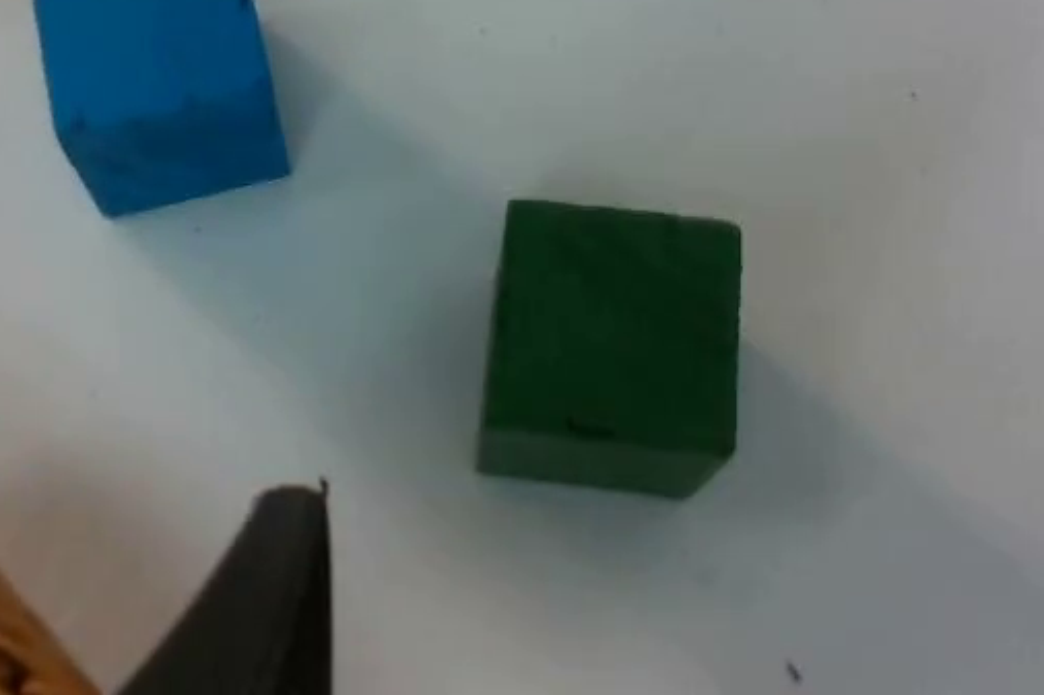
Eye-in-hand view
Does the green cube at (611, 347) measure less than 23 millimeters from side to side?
no
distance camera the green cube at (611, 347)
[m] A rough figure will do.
0.24
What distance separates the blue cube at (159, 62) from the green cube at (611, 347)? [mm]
113
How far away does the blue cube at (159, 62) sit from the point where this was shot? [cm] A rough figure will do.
27
